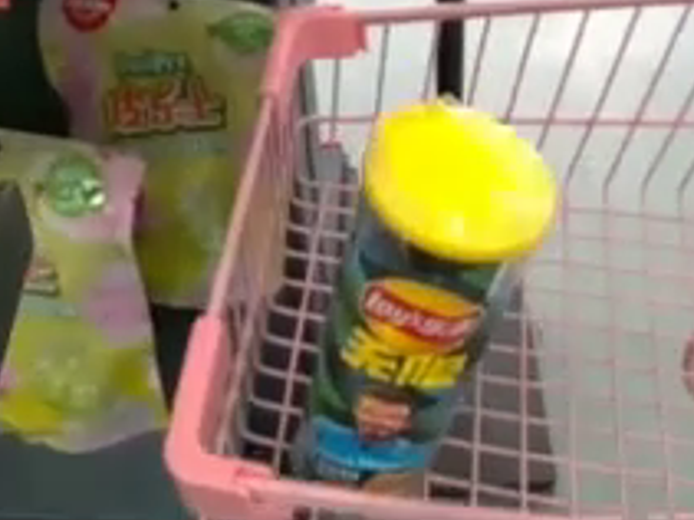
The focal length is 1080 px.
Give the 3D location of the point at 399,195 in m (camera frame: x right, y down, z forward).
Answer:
(0.017, -0.021, 0.363)

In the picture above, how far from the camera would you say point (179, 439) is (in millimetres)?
414

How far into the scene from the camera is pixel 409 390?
1.418 feet

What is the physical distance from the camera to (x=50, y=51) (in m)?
0.682

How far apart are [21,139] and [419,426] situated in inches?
10.53

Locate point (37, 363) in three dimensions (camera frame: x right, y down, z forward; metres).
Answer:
(-0.177, 0.060, 0.621)

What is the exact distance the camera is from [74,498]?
64.3cm

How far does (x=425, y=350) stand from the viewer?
0.412m

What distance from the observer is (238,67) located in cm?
65.3

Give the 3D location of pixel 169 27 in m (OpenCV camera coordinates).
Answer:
(-0.108, -0.140, 0.659)

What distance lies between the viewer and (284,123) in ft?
1.925

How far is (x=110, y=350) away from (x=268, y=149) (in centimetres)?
15.5

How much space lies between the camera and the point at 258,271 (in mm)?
534

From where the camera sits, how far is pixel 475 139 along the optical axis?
382 mm

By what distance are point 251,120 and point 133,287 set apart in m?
0.146
